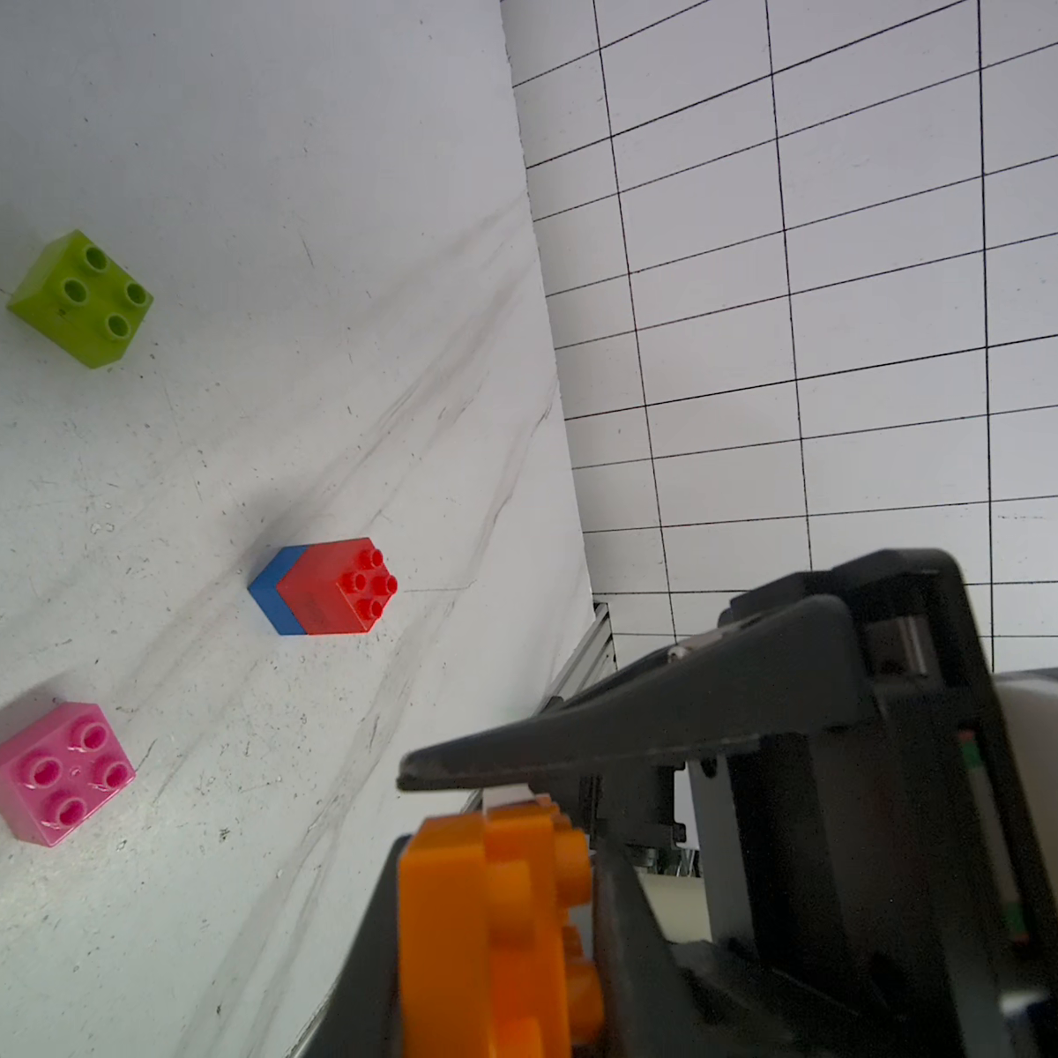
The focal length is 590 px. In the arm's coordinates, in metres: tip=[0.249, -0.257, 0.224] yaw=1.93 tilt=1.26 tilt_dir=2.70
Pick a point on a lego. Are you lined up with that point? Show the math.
Lego: at (61, 769)
Spot straight below the gripper: (522, 867)
Error right in the image ≈ 0.033 m, ignoring height (the point only appears left of the landing spot because of the viewpoint)
Error up in the image ≈ 0.003 m
Image right, in the arm's axes = (cos(yaw), sin(yaw)) = (cos(1.93), sin(1.93)) = (-0.352, 0.936)
Image up, in the arm's axes = (-sin(yaw), cos(yaw)) = (-0.936, -0.352)
Move = error right × image right + error up × image up = 0.033 × (-0.352, 0.936) + 0.003 × (-0.936, -0.352) = (-0.014, 0.030) m
Target = tip + move = (0.249, -0.257) + (-0.014, 0.030) = (0.235, -0.227) m
Distance to move = √((-0.014)² + 0.030²) = 0.033 m
Lined up (within 0.02 m)? 0.033 ≥ 0.02, so no
